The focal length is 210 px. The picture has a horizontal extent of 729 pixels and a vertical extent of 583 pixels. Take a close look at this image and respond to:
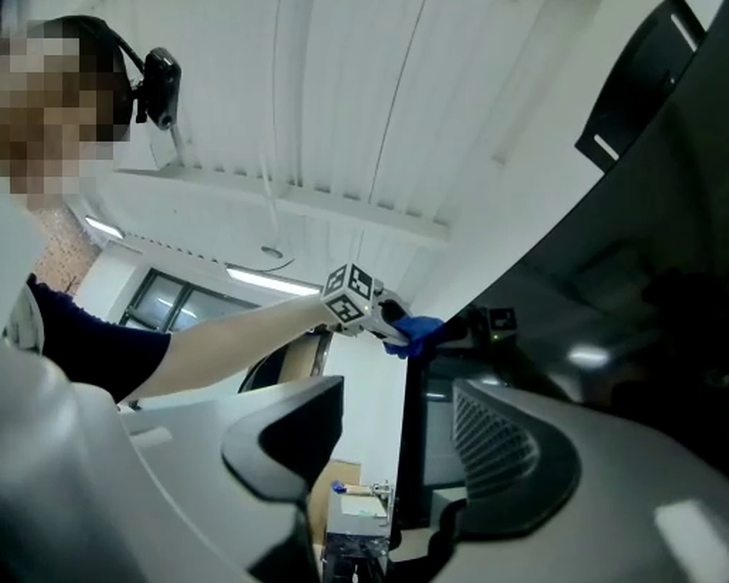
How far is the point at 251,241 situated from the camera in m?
2.255

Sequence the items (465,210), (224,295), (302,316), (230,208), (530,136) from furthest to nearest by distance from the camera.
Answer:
(224,295)
(230,208)
(465,210)
(530,136)
(302,316)

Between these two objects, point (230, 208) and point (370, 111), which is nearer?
point (370, 111)

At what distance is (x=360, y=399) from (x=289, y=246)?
1.854m

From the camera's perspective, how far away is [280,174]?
1.481m

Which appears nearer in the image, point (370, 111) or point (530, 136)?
point (530, 136)

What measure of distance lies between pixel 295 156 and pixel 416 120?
85.4 centimetres

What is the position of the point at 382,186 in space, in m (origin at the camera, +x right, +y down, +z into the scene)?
(0.114, -0.740, 1.399)

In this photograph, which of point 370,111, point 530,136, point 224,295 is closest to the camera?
point 530,136

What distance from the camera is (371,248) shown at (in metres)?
1.955

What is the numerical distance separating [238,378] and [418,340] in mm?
2944

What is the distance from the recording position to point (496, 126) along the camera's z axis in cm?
85.9

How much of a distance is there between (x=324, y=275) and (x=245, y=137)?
1.587 m

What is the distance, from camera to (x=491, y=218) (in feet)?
3.390

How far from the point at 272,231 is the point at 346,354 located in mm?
1616

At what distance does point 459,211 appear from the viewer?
1412mm

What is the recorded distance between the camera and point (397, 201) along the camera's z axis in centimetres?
147.9

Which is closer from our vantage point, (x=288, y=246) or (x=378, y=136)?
(x=378, y=136)

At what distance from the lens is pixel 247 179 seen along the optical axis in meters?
1.506

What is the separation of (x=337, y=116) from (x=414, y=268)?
1.438m

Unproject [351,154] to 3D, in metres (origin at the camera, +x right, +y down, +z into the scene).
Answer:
(-0.107, -0.883, 1.250)

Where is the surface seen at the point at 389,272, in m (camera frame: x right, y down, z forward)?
(0.261, -0.198, 2.195)

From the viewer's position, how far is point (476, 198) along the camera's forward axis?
4.136ft
